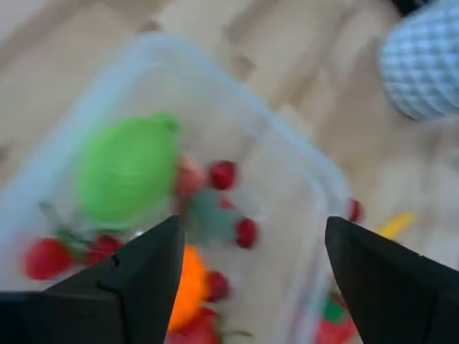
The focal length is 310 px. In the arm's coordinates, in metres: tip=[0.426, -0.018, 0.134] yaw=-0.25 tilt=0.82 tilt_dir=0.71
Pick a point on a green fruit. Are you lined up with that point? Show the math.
Green fruit: at (127, 169)
Going straight down, the gripper lands at: (148, 250)
Gap right in the picture ≈ -0.030 m
Gap up in the picture ≈ 0.038 m
Picture right, in the arm's axes = (cos(yaw), sin(yaw)) = (cos(-0.25), sin(-0.25)) = (0.969, -0.247)
Picture up, in the arm's axes = (-sin(yaw), cos(yaw)) = (0.247, 0.969)
Move = gap right * picture right + gap up * picture up = -0.030 * (0.969, -0.247) + 0.038 * (0.247, 0.969) = (-0.020, 0.044) m
Target = tip + move = (0.426, -0.018) + (-0.020, 0.044) = (0.406, 0.026) m
Length of the move = sqrt((-0.020)^2 + 0.044^2) = 0.048 m
Lined up (within 0.02 m)? 0.048 >= 0.02, so no
